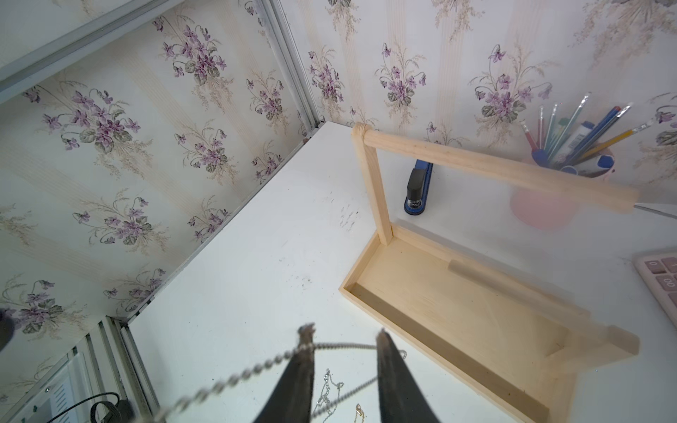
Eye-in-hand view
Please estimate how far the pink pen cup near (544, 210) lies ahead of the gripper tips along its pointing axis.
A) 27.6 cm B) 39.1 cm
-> A
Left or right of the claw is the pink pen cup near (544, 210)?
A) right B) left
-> A
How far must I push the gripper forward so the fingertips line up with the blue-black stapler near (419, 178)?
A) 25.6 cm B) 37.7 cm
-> B
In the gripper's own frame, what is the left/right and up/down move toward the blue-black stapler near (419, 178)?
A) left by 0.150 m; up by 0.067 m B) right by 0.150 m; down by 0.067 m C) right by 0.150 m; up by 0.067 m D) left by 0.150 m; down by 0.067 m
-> B
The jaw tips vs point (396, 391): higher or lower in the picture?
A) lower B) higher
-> B
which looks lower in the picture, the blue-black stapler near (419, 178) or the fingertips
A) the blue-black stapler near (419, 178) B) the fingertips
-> B
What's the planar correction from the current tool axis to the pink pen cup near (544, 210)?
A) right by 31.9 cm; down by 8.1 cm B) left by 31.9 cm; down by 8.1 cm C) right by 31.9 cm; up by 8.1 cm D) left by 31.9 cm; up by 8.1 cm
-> A
